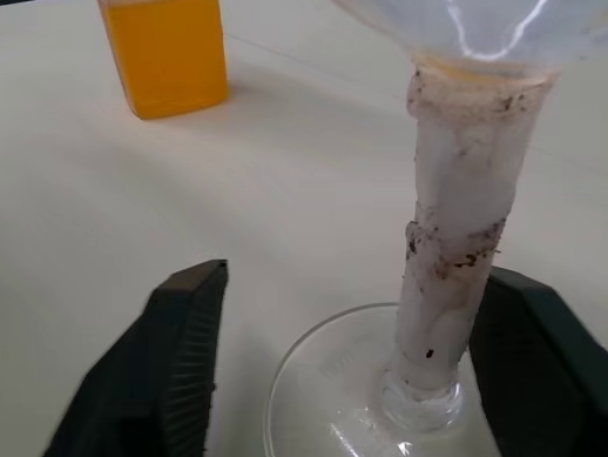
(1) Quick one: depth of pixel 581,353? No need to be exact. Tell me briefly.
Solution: Approximately 7 centimeters.
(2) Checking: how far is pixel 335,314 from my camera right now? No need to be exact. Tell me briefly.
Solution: It's about 13 centimeters away.
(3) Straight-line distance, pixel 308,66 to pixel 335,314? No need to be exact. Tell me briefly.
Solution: 22 centimeters or so.
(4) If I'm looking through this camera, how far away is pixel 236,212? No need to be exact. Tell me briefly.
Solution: Looks like 18 centimeters.
